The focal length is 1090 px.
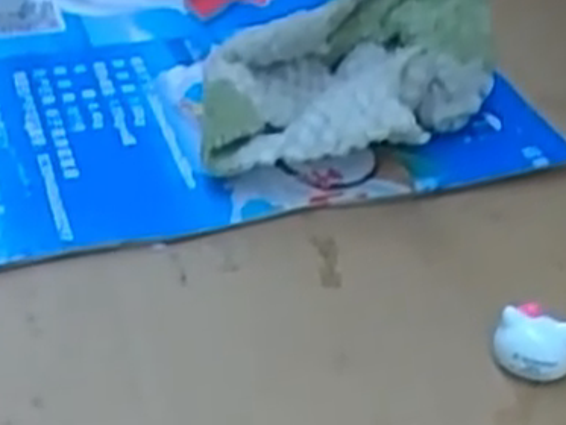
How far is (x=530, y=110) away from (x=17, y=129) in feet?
0.715

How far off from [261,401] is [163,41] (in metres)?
0.225

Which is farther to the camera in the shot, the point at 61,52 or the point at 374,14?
the point at 61,52

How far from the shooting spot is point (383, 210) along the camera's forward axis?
1.387ft

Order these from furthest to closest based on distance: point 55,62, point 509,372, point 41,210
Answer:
1. point 55,62
2. point 41,210
3. point 509,372

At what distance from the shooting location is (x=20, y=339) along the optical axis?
36.1cm

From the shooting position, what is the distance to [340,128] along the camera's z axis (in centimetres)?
40.7

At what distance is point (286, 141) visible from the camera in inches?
16.04

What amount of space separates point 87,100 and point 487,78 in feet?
0.562

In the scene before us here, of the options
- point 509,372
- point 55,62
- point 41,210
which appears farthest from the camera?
point 55,62

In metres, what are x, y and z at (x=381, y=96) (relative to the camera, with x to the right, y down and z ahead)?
(0.037, -0.044, 0.412)

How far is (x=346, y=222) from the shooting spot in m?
0.416

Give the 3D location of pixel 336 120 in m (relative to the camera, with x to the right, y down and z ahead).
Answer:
(0.020, -0.035, 0.408)

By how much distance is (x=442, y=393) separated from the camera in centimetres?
35.0

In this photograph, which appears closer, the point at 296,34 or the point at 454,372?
the point at 454,372

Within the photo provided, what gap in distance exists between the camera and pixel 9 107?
18.20 inches

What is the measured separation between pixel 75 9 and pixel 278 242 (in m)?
0.201

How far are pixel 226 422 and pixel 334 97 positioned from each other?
139mm

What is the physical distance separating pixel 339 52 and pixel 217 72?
0.165ft

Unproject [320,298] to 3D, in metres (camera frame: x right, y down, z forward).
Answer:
(0.013, 0.030, 0.383)

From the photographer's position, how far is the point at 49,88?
1.558ft

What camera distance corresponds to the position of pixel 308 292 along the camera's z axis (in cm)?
38.5

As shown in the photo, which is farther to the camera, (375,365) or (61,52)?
(61,52)
